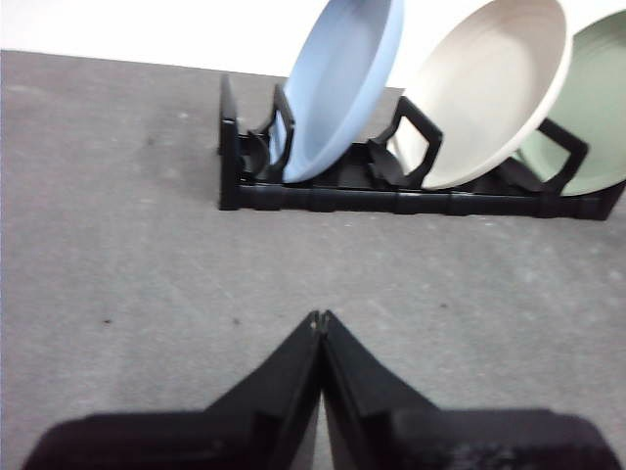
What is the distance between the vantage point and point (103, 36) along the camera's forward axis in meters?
0.65

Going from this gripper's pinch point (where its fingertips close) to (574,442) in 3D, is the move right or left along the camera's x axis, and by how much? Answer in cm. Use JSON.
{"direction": "right", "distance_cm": 2.9}

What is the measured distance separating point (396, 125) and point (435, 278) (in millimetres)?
202

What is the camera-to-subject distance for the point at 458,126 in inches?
17.59

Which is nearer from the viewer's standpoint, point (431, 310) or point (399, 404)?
point (399, 404)

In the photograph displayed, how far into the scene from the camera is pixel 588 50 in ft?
1.62

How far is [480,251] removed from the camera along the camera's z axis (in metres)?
0.39

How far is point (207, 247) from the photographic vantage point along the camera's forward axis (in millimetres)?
332

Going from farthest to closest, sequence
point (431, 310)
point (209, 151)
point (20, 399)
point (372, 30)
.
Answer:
point (209, 151), point (372, 30), point (431, 310), point (20, 399)

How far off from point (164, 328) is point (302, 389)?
196 millimetres

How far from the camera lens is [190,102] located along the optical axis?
0.56m

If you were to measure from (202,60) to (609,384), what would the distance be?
0.66 meters

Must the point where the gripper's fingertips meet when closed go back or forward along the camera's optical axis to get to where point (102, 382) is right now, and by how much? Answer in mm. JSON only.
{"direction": "forward", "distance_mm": 106}

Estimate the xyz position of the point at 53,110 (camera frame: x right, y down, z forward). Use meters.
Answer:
(-0.286, -0.135, 0.478)

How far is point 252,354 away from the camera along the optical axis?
0.26 metres

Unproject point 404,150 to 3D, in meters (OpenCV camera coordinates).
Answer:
(0.092, -0.094, 0.487)

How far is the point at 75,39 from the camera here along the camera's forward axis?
641 millimetres

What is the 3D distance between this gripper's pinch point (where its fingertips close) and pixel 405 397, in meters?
0.04

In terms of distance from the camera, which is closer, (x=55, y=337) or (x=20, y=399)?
(x=20, y=399)

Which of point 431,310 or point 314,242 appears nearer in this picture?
point 431,310

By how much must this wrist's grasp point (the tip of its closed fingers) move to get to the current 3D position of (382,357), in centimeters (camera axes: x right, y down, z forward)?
(3.8, 4.5, 15.0)

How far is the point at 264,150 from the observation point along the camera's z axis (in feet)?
1.40

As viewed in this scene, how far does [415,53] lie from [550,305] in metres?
0.55

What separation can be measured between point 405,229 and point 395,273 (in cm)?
6.8

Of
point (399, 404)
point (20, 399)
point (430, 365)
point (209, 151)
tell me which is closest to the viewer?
point (399, 404)

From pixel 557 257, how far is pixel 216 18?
0.56 meters

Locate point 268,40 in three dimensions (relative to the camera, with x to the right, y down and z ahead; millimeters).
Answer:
(-80, -304, 694)
